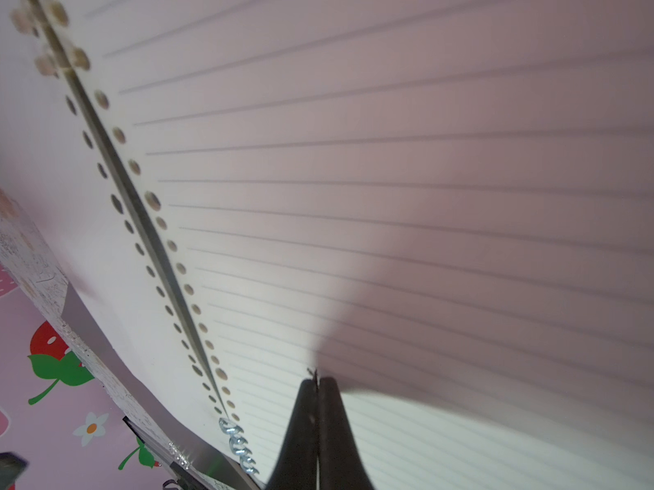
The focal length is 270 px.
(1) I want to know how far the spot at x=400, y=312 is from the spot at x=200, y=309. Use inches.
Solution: 3.5 inches
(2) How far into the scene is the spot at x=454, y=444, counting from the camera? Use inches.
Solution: 3.3 inches
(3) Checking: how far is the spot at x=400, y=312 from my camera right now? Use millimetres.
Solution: 69 millimetres
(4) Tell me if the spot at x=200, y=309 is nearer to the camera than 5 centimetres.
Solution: No
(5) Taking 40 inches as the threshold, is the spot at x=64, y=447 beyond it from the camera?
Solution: No
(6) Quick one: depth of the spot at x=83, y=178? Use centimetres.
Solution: 10.8 centimetres
